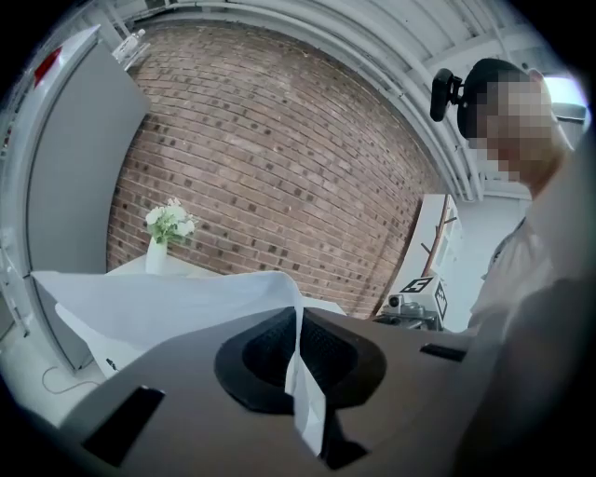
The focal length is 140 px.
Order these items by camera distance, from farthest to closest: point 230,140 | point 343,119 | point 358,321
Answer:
1. point 343,119
2. point 230,140
3. point 358,321

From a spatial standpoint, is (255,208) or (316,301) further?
(316,301)

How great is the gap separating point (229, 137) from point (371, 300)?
5.257 feet

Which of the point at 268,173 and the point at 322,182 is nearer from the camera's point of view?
the point at 268,173

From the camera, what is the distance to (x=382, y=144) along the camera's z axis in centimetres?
86.3

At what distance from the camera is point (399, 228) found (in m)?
1.070

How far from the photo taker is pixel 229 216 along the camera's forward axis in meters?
0.683

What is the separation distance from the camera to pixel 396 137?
35.13 inches

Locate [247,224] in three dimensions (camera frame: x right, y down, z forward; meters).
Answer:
(-0.254, -0.079, 0.717)

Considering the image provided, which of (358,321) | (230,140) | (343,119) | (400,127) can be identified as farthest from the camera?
(400,127)

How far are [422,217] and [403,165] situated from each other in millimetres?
493

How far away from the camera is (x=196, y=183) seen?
0.603m

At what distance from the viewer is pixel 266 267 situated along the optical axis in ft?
2.605

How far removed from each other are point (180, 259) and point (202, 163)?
20.60 inches

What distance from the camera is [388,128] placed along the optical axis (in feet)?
2.808

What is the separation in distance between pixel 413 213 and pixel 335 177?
922 millimetres

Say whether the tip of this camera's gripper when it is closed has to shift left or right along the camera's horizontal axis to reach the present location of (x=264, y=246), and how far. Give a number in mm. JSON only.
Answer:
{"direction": "left", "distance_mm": 182}

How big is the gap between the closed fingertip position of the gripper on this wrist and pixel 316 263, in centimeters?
79.1

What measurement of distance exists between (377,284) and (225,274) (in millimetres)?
1207

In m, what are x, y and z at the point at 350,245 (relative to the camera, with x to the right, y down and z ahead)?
(0.382, 0.045, 0.937)

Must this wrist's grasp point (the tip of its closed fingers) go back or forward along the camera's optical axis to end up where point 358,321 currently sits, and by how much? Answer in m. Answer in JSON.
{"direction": "back", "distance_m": 0.032}

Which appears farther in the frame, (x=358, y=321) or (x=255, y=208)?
(x=255, y=208)

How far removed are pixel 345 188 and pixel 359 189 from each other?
119 millimetres

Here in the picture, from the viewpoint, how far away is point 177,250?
0.628 m

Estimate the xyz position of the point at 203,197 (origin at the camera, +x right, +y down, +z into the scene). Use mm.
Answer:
(-467, -214, 626)

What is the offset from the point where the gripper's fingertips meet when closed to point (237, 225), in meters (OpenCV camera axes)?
(-0.309, -0.122, 0.595)

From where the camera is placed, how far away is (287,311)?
0.314ft
